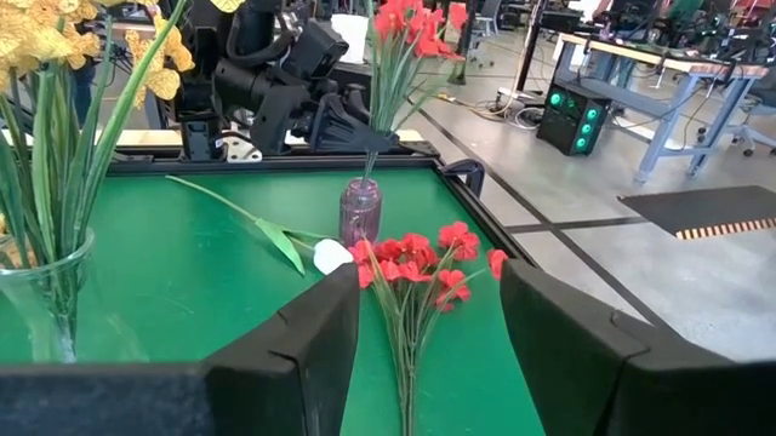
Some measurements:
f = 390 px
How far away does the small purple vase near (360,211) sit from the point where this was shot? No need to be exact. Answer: 409 mm
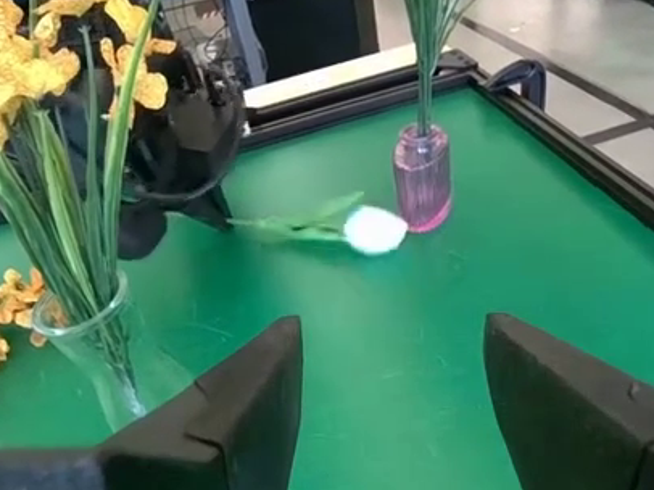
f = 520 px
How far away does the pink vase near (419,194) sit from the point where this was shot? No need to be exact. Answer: 440 mm
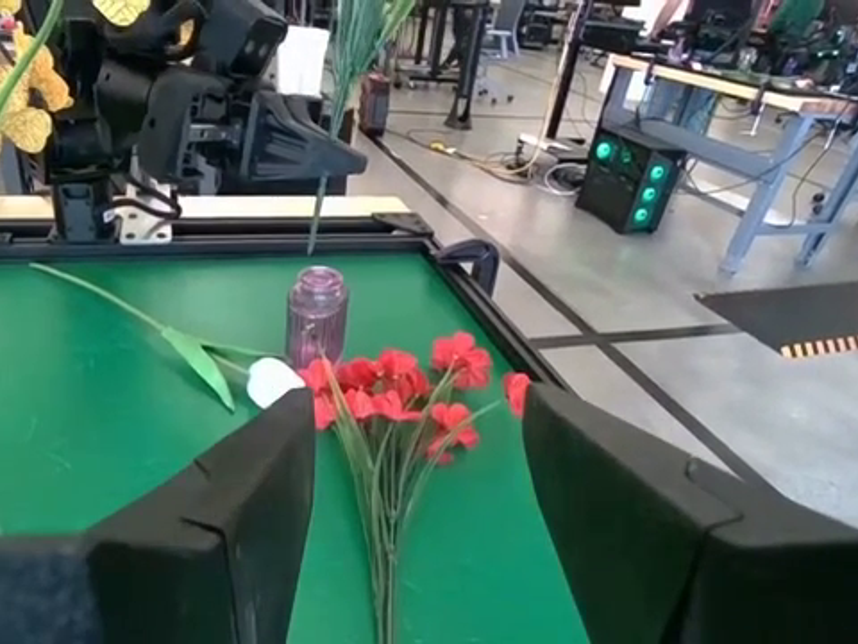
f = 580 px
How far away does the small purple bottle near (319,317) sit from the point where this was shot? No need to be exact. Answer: 422 mm
